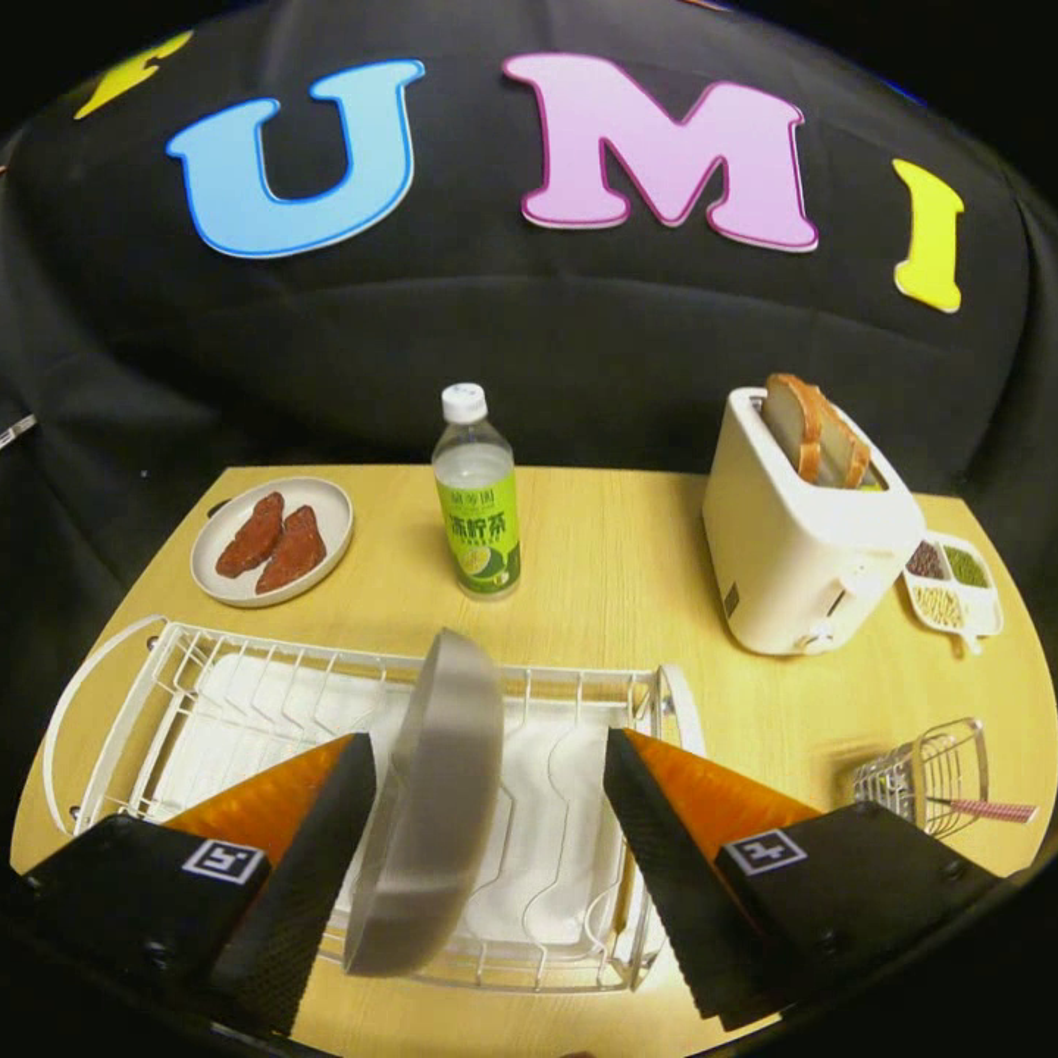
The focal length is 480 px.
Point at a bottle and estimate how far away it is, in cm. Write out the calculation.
Location: (476, 492)
Opposite edges: (439, 497), (515, 481)
Size in the image = sqrt((515 - 439)**2 + (497 - 481)**2) = 78 px
Physical size ~ 5.6 cm
Distance = focal length * physical size / size in the image = 480 * 5.6 / 78 = 34.5 cm
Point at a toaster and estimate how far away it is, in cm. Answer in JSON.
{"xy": [807, 538], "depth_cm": 25.7}
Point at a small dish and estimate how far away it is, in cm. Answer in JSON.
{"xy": [275, 541], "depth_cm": 48.3}
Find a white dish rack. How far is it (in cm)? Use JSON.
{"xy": [157, 706], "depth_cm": 35.0}
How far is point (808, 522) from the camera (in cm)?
25.5
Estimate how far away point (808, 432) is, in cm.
27.3
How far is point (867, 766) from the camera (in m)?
0.23
